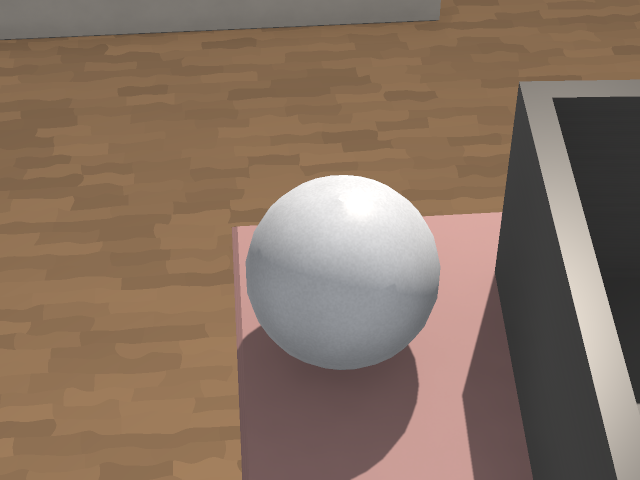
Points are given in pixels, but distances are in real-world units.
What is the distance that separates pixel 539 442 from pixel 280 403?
0.077 metres

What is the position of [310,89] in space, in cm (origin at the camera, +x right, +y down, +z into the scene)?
(-1.4, -22.2, 183.3)

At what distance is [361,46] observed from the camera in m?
1.917

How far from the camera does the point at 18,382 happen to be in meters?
1.411

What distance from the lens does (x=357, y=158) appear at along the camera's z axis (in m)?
1.712

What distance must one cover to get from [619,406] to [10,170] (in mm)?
1514

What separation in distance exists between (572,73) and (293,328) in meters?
1.590

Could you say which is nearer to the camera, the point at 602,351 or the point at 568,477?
the point at 602,351

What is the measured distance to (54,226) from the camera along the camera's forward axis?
1609 mm

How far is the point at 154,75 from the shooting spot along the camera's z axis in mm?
1860

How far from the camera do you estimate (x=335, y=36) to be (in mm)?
1938

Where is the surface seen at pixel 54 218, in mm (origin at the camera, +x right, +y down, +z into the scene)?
(-346, -28, 1620)

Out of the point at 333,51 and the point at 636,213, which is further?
the point at 333,51

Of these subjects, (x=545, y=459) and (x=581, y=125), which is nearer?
(x=545, y=459)

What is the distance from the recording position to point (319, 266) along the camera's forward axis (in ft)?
1.103

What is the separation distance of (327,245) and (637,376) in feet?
0.342

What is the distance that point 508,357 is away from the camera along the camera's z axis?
37.7 centimetres

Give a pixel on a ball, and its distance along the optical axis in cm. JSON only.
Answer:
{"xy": [342, 272], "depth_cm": 33.5}
